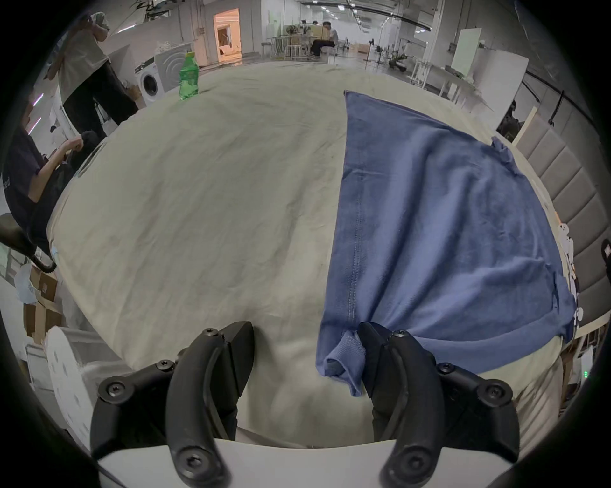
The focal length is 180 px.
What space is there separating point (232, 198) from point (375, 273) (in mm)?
139

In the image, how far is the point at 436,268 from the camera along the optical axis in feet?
0.482

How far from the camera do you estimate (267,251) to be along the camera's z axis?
0.416ft

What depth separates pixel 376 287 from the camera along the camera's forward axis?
142 millimetres

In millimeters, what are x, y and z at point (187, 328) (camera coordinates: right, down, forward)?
(-81, 58, 99)

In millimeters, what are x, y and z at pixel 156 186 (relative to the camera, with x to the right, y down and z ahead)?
(-170, -67, 153)

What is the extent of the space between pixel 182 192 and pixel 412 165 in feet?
0.884

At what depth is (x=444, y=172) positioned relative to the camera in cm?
19.8

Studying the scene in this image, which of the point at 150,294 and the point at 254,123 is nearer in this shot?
the point at 150,294

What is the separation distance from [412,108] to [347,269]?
43.5 cm

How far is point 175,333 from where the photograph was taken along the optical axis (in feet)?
0.314

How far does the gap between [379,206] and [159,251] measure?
0.692 ft

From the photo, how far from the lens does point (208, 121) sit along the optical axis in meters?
0.221

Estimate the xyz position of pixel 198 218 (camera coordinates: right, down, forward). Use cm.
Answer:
(-9.1, -2.3, 13.5)

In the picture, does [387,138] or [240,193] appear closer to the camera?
[240,193]

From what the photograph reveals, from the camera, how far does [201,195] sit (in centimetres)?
14.6

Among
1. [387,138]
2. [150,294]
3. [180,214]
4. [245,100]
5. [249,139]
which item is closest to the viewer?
[150,294]

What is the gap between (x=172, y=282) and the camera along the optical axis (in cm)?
11.0

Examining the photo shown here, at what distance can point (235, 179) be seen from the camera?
0.155 meters

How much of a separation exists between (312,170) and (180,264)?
141 millimetres

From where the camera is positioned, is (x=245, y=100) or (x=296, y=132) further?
(x=245, y=100)

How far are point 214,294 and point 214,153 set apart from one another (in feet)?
0.526

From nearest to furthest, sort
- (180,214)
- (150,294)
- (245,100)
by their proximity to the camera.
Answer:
1. (150,294)
2. (180,214)
3. (245,100)
